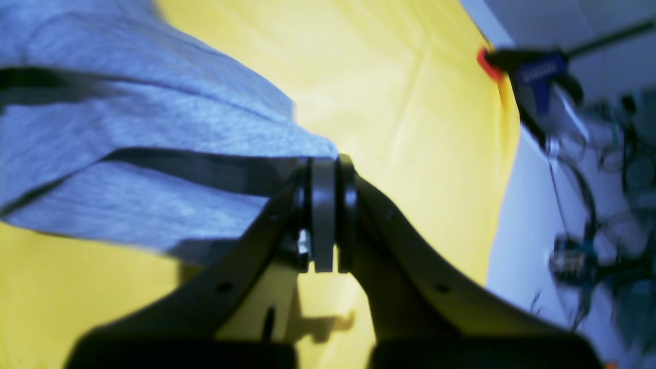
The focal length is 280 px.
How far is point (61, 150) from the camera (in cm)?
14.4
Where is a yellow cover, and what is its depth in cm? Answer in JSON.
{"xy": [370, 59], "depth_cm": 30.4}
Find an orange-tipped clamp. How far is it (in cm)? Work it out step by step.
Location: (495, 73)
Opposite edges: (479, 50), (499, 80)
Size in pixels = √((499 − 479)² + (80 − 50)²) = 36 px
Actual size ≈ 5.5 cm
Distance = focal length × actual size / size in pixels = 280 × 5.5 / 36 = 42.8 cm
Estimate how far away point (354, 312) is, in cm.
25.3
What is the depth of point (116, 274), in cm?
16.7
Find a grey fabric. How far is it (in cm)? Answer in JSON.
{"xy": [69, 88], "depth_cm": 14.8}
